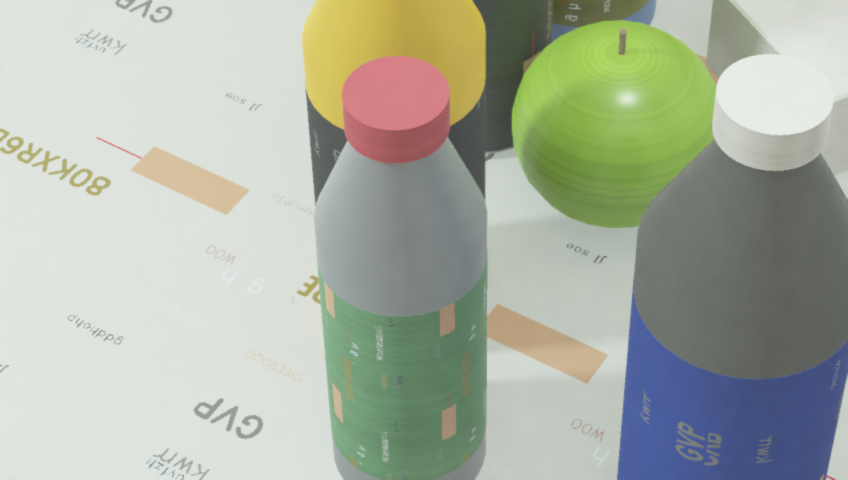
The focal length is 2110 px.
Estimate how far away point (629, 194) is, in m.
0.734
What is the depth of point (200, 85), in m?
0.830
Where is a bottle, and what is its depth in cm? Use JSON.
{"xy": [403, 283], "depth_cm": 60.9}
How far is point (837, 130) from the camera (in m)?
0.770
